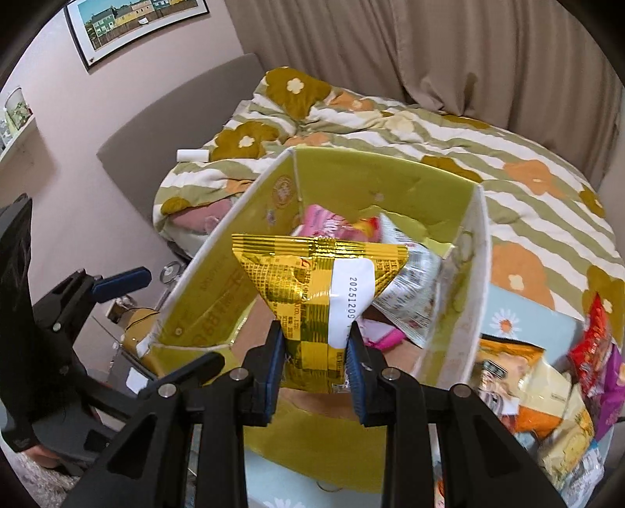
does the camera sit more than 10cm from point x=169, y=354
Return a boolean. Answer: True
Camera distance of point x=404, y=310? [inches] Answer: Around 8.6in
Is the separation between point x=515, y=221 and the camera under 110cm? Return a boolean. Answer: True
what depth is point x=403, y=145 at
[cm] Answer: Around 75.3cm
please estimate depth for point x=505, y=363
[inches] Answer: Around 6.2in
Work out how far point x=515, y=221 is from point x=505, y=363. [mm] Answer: Around 577mm
